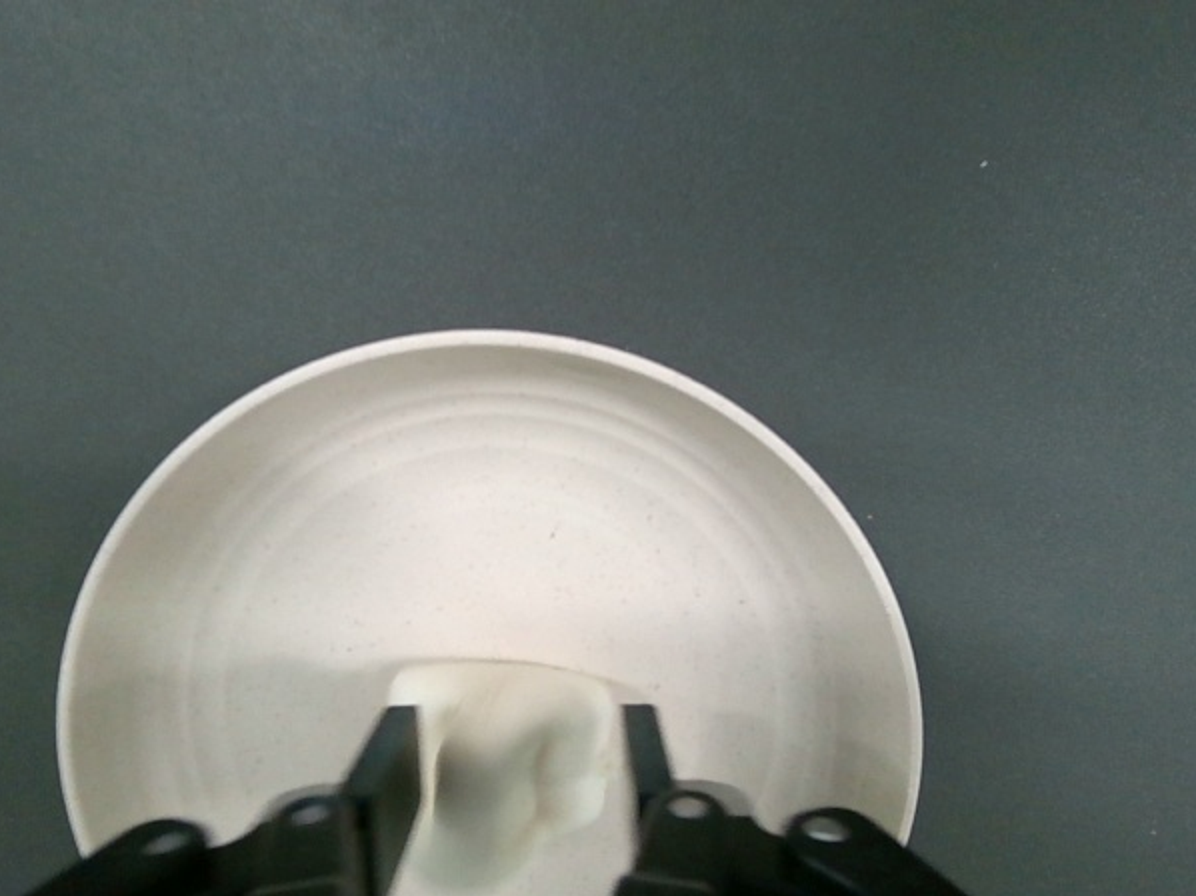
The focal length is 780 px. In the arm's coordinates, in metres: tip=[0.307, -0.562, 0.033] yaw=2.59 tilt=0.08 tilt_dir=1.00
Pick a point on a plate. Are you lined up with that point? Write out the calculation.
Plate: pixel (227, 581)
Spot straight below the gripper: (525, 749)
Offset right in the image ≈ -0.072 m
Offset up in the image ≈ 0.038 m
Image right, in the arm's axes = (cos(yaw), sin(yaw)) = (cos(2.59), sin(2.59)) = (-0.852, 0.524)
Image up, in the arm's axes = (-sin(yaw), cos(yaw)) = (-0.524, -0.852)
Move = offset right × image right + offset up × image up = -0.072 × (-0.852, 0.524) + 0.038 × (-0.524, -0.852) = (0.041, -0.070) m
Target = tip + move = (0.307, -0.562) + (0.041, -0.070) = (0.348, -0.632) m
Length of the move = √(0.041² + (-0.070)²) = 0.081 m
Lined up (within 0.02 m)? 0.081 ≥ 0.02, so no
